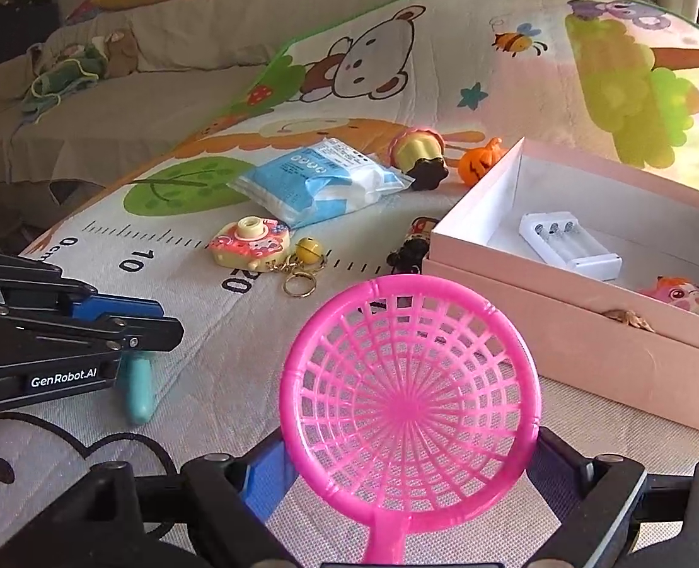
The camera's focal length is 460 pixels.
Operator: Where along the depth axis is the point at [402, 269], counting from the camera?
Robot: 12.0 in
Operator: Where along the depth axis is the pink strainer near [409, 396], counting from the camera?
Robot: 5.1 in
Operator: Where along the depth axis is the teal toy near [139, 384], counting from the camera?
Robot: 9.0 in
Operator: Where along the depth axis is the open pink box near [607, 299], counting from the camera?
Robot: 7.8 in
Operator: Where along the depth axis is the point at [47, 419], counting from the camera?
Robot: 8.8 in
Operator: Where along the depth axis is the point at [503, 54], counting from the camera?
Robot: 22.6 in
